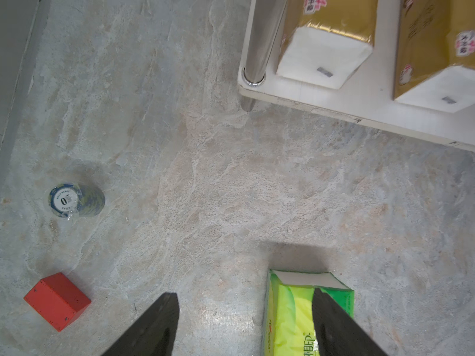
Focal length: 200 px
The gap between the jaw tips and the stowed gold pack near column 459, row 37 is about 302mm.
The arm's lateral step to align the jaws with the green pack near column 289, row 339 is 48mm to the right.
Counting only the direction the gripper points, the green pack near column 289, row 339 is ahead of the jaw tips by 66mm.
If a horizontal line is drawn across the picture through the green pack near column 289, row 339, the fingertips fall above it.
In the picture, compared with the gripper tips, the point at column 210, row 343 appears lower.
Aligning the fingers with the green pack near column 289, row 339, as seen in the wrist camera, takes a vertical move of 158mm down.
